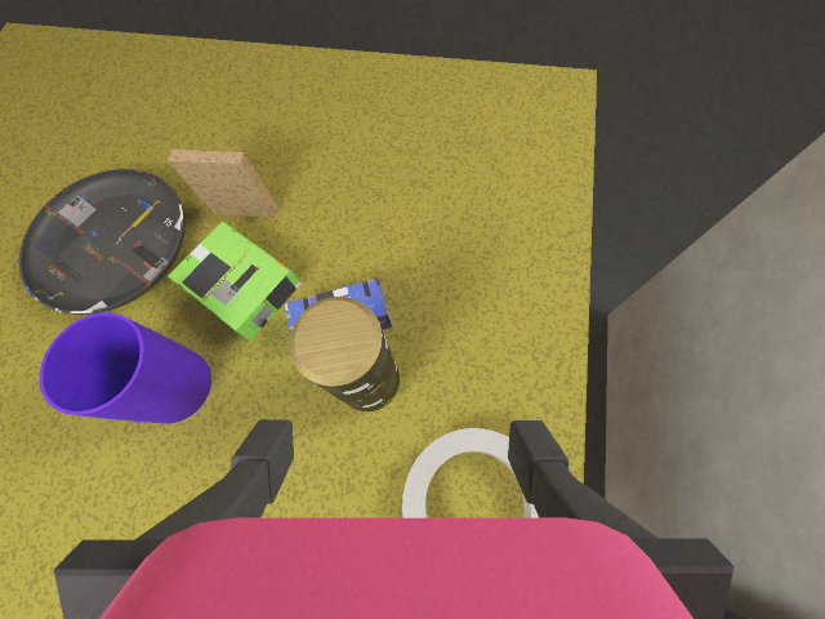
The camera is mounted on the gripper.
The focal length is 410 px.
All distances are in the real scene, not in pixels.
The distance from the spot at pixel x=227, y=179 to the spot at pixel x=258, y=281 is 3.8 in.
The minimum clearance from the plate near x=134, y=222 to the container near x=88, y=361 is 2.2 in.
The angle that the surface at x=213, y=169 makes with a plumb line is 0 degrees.
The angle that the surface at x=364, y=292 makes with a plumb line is 90 degrees.
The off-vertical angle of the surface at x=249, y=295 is 90 degrees.
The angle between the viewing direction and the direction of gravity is 20 degrees.
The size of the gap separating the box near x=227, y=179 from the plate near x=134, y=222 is 0.9 in.
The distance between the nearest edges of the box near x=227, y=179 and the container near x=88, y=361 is 5.5 in.
